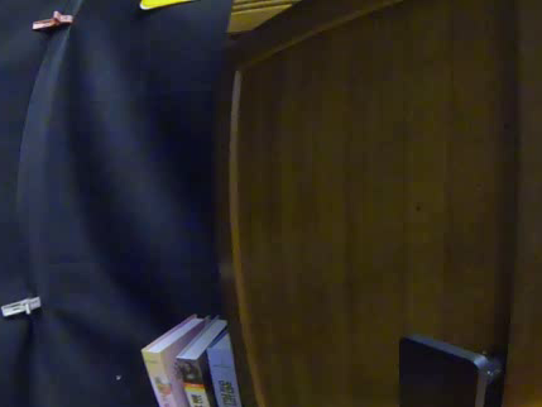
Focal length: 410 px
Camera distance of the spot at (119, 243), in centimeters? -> ~86.8 cm.
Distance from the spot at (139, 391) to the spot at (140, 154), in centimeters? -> ~62.4 cm.
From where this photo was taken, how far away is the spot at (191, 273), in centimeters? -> ~83.6 cm.
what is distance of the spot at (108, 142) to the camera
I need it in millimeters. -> ~859 mm.
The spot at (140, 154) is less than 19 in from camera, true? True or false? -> False.
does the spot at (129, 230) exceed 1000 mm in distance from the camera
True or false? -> False.
